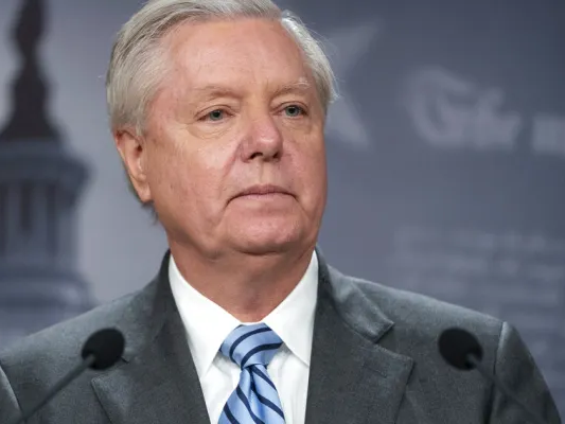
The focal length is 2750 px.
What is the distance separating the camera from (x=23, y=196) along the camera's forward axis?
7331 millimetres

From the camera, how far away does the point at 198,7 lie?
5292 millimetres

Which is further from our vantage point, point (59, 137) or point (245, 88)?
point (59, 137)

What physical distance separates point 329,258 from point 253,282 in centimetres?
246

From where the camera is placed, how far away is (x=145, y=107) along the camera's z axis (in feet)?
17.5

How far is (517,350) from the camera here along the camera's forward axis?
5.21 m

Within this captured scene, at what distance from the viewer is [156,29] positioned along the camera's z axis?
17.6 ft

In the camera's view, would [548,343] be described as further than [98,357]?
Yes

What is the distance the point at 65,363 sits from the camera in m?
5.21

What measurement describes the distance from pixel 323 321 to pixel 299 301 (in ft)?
0.20

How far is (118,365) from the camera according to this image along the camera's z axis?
16.8ft

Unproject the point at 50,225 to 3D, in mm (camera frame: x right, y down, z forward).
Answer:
(-622, 35, 7363)

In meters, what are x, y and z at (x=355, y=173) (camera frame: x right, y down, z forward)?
(0.20, -0.11, 7.68)

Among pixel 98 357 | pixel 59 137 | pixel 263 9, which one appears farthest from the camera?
pixel 59 137

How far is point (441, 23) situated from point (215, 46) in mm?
2763

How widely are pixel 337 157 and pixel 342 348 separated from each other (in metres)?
2.56

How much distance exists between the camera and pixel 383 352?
512 centimetres

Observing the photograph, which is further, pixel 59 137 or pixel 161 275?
pixel 59 137

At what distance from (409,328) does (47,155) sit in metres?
2.32

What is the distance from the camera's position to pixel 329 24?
7689 mm

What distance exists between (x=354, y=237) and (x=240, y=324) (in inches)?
99.7

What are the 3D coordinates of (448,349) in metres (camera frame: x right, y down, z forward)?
(0.27, 0.22, 4.44)

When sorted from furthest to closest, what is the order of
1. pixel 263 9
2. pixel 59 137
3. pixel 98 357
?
pixel 59 137, pixel 263 9, pixel 98 357
